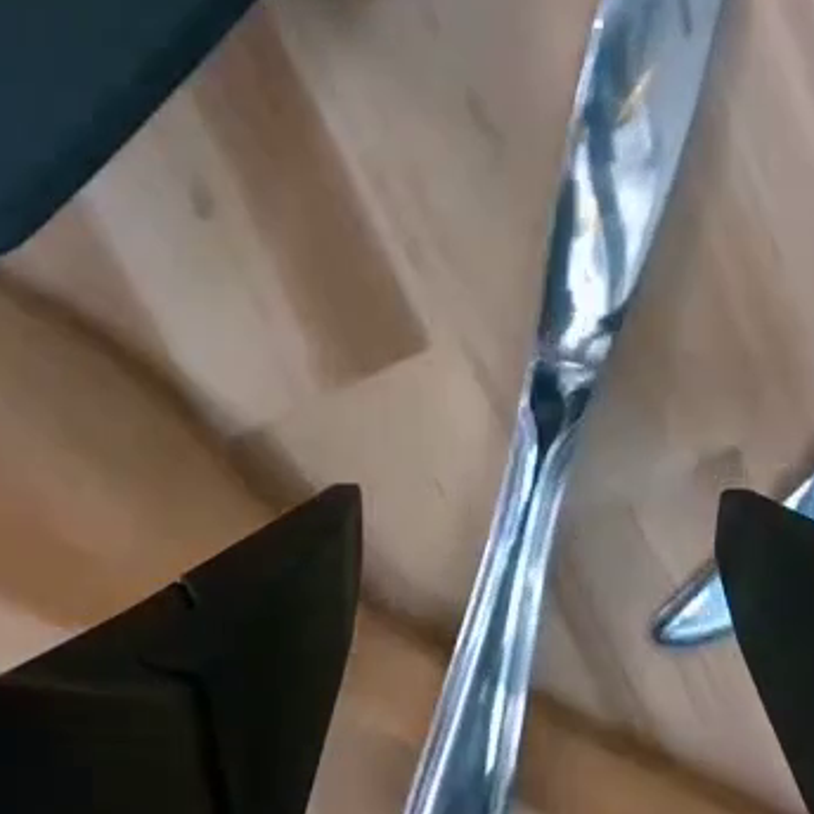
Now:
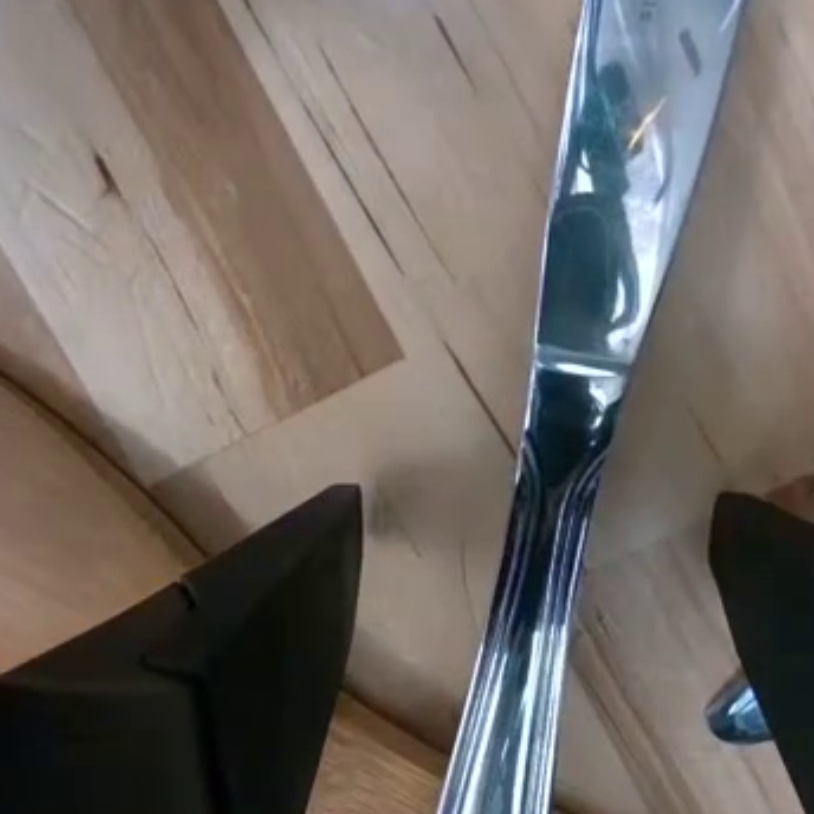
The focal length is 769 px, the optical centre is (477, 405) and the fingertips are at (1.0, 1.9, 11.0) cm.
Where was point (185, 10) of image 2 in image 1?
[272, 74]
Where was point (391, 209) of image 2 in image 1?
[423, 233]
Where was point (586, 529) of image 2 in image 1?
[560, 490]
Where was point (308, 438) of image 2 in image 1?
[350, 408]
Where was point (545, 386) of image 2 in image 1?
[538, 374]
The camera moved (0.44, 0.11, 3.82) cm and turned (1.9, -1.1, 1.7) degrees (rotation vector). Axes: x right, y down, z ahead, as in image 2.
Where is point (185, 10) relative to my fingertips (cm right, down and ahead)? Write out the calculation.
Same point in image 1: (272, 74)
Lens distortion: small
Corrected for the turn = (272, 74) rotated by (-1.9, 1.1, -1.7) degrees = (281, 111)
Parallax in y = 111 - 10 = 101 px
Pixels from centre = 111 - 405 = -294 px
Depth = (focal length · move down - pixels from centre · move ahead) / parallax = (769 · 0.11 - (-294) · 3.82) / 101 = (84.59 - (-1123.08)) / 101 = 1207.67 / 101 = 12.0 cm
Right of the camera = (x - centre x) · depth / focal length = (185 - 477) · 12.0 / 769 = -4.6 cm
Down from the camera = (y - centre y) · depth / focal length = (10 - 405) · 12.0 / 769 = -6.2 cm
From the fingertips = (right, down, depth) - fingertips = (-4.6, -6.2, 12.0) - (1.0, 1.9, 11.0) = (-5.6, -8.1, 1.0) cm
Would closing now pinch that exact spot? no
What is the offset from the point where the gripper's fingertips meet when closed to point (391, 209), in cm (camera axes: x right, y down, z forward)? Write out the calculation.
Same point in image 1: (423, 233)
Lens distortion: small
Corrected for the turn = (423, 233) rotated by (-1.9, 1.1, -1.7) degrees = (433, 261)
Parallax in y = 261 - 209 = 52 px
Pixels from centre = 261 - 405 = -144 px
Depth = (focal length · move down - pixels from centre · move ahead) / parallax = (769 · 0.11 - (-144) · 3.82) / 52 = (84.59 - (-550.08)) / 52 = 634.67 / 52 = 12.2 cm
Right of the camera = (x - centre x) · depth / focal length = (391 - 477) · 12.2 / 769 = -1.4 cm
Down from the camera = (y - centre y) · depth / focal length = (209 - 405) · 12.2 / 769 = -3.1 cm
From the fingertips = (right, down, depth) - fingertips = (-1.4, -3.1, 12.2) - (1.0, 1.9, 11.0) = (-2.4, -5.0, 1.2) cm
Would closing now pinch that exact spot? no
